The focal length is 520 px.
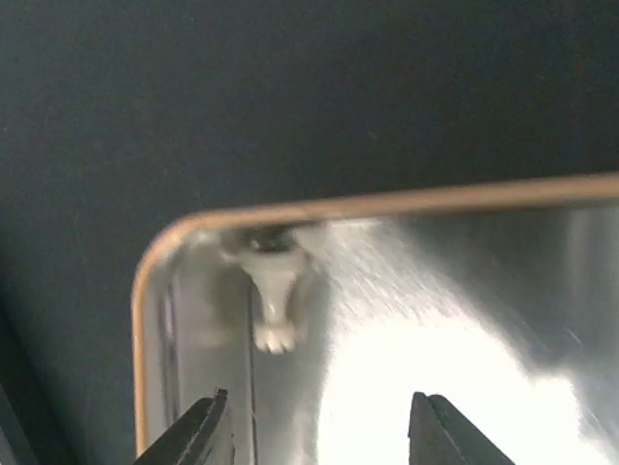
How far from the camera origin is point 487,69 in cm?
13.7

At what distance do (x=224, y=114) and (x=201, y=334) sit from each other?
7.3 cm

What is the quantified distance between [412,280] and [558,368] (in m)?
0.042

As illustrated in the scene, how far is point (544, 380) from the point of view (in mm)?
127

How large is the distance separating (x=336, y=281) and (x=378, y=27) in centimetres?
7.3

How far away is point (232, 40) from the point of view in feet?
0.542

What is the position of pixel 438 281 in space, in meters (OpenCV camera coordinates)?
(0.034, 0.013, 0.137)

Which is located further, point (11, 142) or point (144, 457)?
point (11, 142)

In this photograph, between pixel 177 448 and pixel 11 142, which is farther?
pixel 11 142

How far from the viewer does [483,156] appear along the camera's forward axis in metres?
0.137

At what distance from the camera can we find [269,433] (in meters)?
0.154

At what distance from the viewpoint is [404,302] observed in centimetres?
14.0

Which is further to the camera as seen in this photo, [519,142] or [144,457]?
[519,142]

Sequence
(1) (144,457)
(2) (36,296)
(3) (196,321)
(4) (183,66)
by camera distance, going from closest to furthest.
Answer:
(1) (144,457), (3) (196,321), (4) (183,66), (2) (36,296)

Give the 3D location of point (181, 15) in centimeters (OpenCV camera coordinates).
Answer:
(-4.2, -7.2, 17.2)

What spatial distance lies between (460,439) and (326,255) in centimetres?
8.2

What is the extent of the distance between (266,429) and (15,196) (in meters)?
0.132

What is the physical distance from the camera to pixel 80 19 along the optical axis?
188 mm

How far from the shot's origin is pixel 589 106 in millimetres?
128

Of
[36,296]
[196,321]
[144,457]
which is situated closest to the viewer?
[144,457]

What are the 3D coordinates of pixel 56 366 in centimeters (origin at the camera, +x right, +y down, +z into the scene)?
(-9.4, 5.0, 19.0)

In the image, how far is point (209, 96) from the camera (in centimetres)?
16.8

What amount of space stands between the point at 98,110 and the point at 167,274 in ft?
0.331
